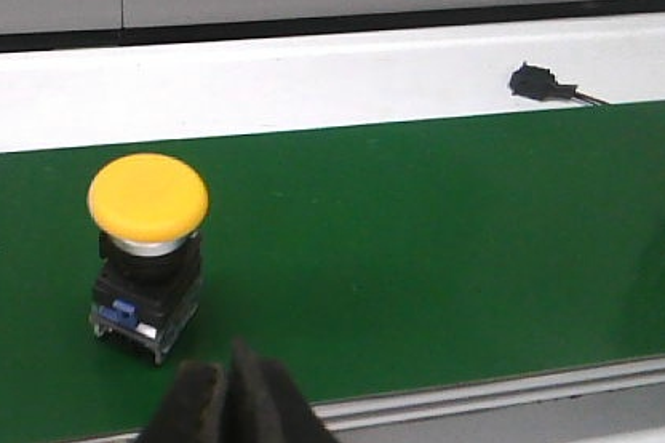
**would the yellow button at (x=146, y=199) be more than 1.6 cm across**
Yes.

